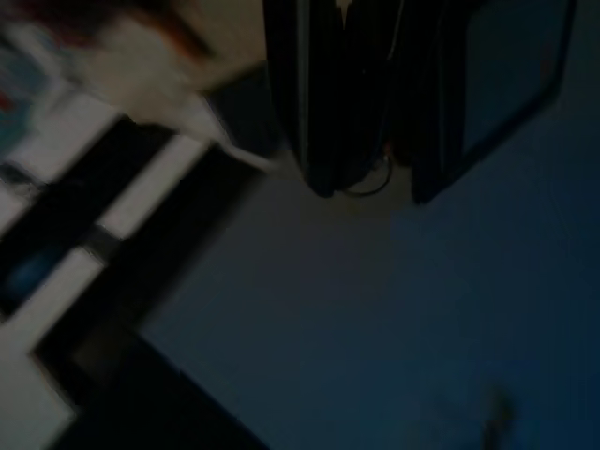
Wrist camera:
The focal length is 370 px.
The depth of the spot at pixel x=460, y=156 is 8.2 cm.
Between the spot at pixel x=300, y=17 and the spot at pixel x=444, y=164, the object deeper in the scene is the spot at pixel x=444, y=164.
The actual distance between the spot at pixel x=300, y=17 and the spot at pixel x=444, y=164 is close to 4.3 cm.
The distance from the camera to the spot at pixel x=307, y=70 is 6.4 cm.
